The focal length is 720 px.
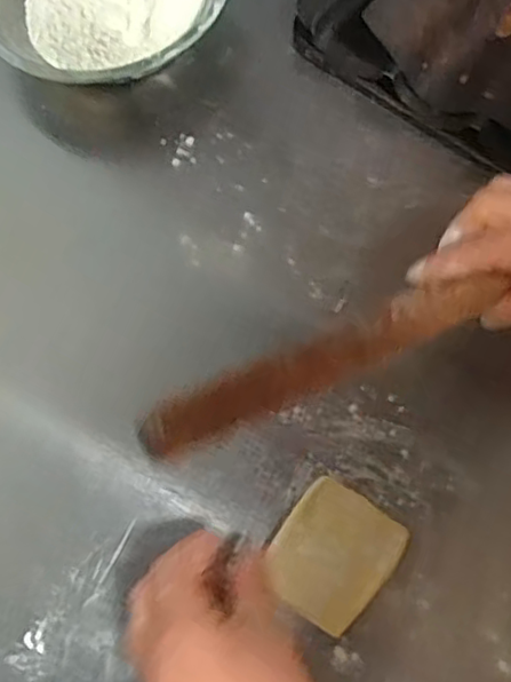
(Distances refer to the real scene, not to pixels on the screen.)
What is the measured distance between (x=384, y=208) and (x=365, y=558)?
9.03 inches

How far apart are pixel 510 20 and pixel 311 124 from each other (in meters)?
0.167

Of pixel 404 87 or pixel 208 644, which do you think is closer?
pixel 208 644

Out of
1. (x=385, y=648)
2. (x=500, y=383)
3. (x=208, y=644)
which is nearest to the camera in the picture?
(x=208, y=644)

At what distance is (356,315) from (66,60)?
29.2 cm

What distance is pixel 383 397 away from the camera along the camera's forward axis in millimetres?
456

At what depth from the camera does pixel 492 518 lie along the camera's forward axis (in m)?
0.430

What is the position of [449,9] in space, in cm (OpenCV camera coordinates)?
(13.9, -23.7, 49.9)

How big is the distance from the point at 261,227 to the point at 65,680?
11.77 inches

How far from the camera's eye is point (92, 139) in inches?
22.33

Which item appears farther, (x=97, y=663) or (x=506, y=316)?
(x=97, y=663)

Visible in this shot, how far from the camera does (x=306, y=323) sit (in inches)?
18.66

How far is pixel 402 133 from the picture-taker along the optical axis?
19.92 inches

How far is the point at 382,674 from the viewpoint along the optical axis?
41.2cm

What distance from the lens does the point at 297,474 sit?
446 millimetres

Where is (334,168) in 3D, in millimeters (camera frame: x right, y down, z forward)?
(56, -123, 509)

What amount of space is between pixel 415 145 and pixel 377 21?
3.49 inches

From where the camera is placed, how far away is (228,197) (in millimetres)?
507

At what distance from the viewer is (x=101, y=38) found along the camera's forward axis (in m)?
0.525

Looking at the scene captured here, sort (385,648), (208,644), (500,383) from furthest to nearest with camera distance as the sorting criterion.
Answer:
(500,383), (385,648), (208,644)

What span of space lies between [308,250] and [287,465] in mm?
145

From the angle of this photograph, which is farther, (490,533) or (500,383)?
(500,383)

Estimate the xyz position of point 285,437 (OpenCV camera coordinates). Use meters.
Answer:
(0.019, 0.060, 0.453)
